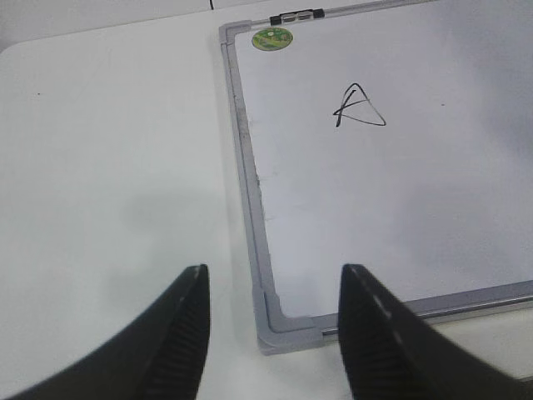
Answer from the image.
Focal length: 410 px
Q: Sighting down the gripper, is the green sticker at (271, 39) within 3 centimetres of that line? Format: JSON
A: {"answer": false}
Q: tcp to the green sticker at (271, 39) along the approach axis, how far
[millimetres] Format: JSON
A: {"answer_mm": 384}
